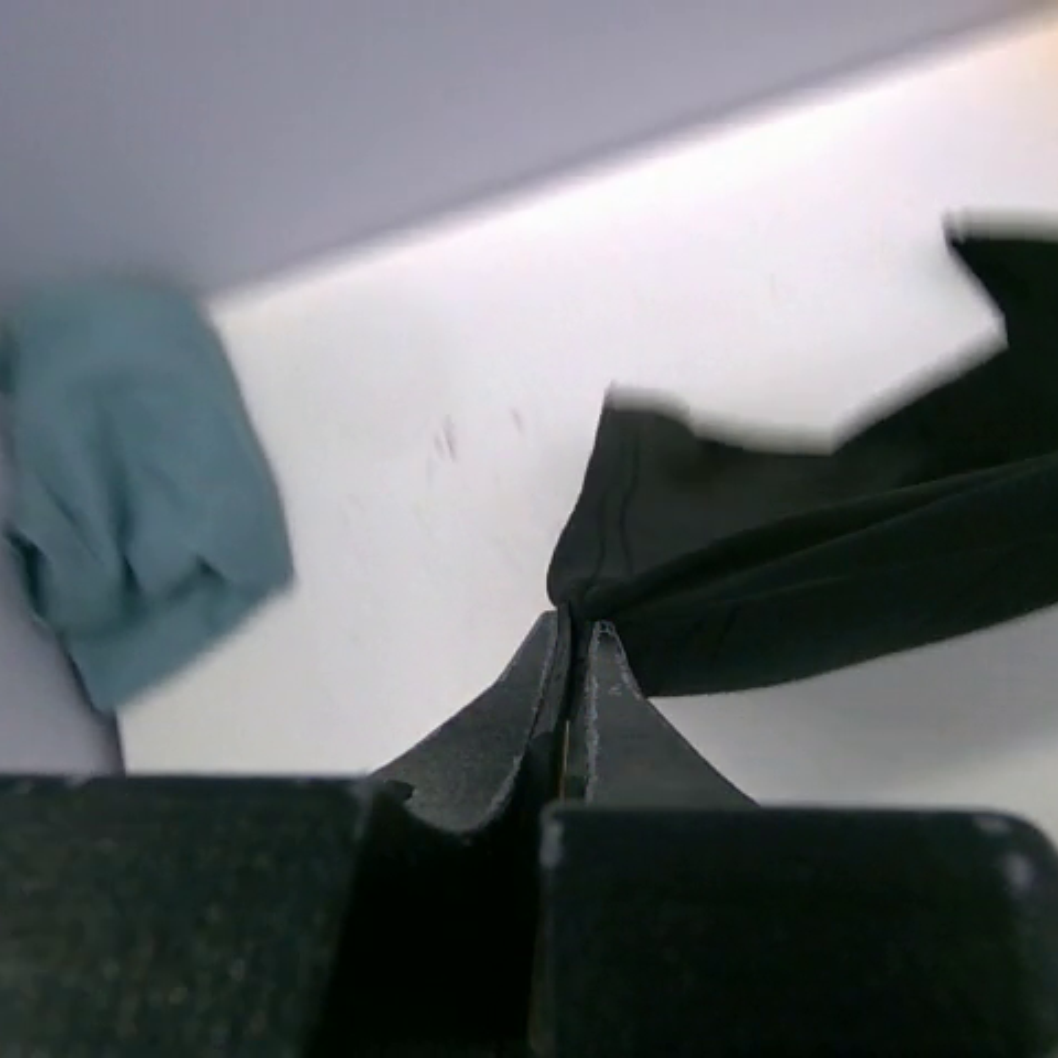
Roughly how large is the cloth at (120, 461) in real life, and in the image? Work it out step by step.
Actual size ≈ 25.5 cm
Endpoints: (53, 292), (196, 653)
Size in the image = √((196 - 53)² + (653 - 292)²) = 388 px
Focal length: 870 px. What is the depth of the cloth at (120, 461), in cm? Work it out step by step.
Distance = focal length · actual size / size in the image = 870 · 25.5 / 388 = 57.2 cm
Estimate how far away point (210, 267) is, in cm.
60.6
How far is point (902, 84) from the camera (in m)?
0.628
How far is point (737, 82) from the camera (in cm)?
61.7
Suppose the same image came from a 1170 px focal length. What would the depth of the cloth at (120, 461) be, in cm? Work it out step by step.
Distance = focal length · actual size / size in the image = 1170 · 25.5 / 388 = 76.9 cm
